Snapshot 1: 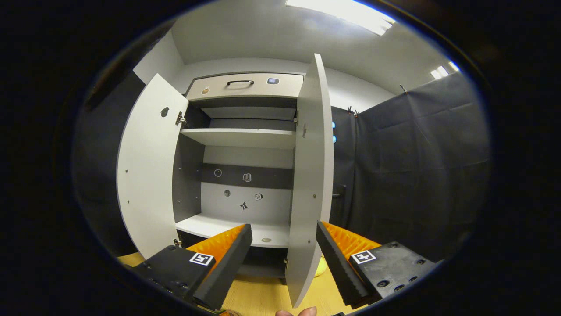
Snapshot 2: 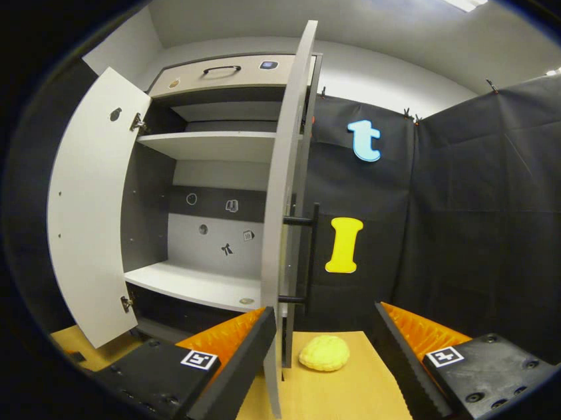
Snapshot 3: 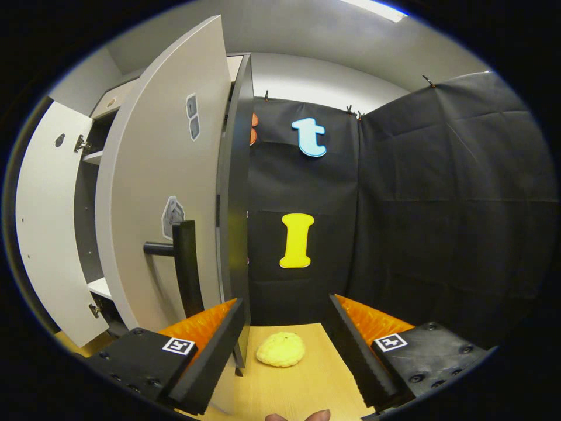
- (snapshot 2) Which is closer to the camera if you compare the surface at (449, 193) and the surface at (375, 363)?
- the surface at (375, 363)
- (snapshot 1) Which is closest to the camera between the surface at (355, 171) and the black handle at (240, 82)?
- the black handle at (240, 82)
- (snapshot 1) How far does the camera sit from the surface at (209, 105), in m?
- 0.510m
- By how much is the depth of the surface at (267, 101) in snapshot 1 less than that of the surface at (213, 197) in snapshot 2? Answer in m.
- 0.257m
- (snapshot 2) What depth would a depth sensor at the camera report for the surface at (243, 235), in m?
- 0.760m
